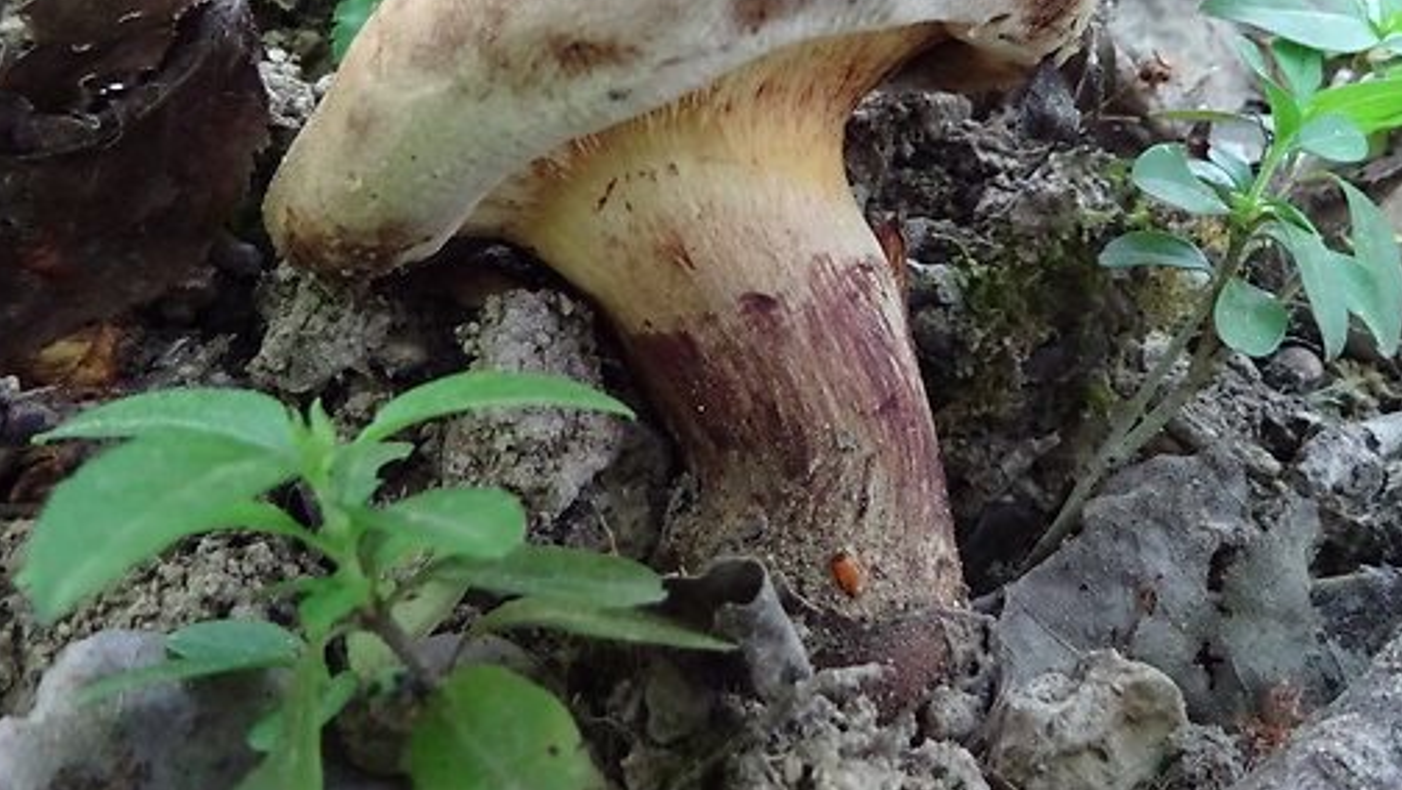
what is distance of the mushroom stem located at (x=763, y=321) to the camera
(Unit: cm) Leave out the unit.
17
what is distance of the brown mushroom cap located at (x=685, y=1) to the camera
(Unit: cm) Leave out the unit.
15
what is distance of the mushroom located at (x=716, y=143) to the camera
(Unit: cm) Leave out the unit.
17
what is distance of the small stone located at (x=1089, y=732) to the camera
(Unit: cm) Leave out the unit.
15
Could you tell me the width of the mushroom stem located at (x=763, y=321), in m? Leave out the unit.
0.03
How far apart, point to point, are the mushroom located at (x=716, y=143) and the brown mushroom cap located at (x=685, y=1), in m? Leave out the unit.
0.03
